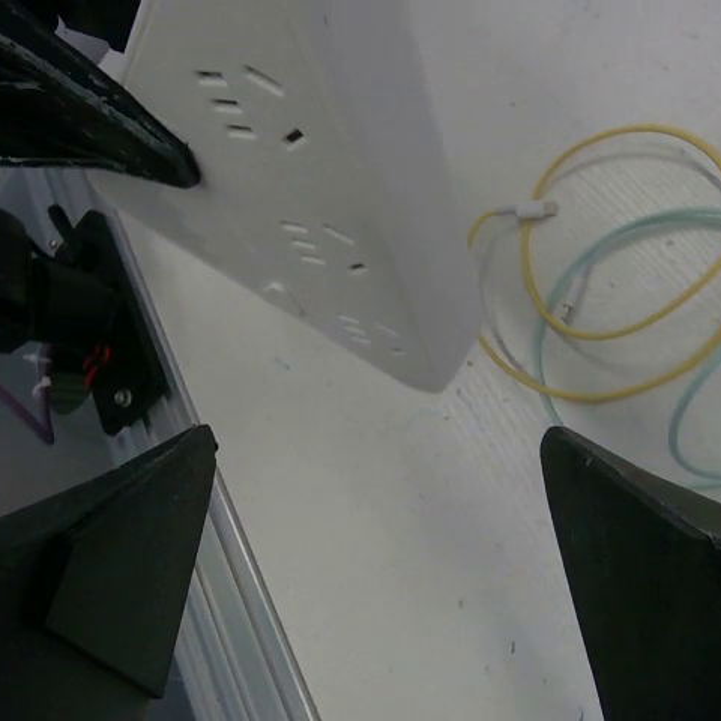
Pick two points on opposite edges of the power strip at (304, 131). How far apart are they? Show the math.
Real size ≈ 8.7 cm
Opposite edges: (136, 28), (460, 227)
Size in the image = √((460 − 136)² + (227 − 28)²) = 380 px
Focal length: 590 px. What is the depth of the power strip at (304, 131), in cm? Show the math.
Depth = focal length × real size / size in the image = 590 × 8.7 / 380 = 13.5 cm
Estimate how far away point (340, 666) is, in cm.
33.0
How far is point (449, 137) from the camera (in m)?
0.341
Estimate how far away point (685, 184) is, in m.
0.270
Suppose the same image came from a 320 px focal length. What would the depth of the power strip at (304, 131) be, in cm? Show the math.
Depth = focal length × real size / size in the image = 320 × 8.7 / 380 = 7.3 cm
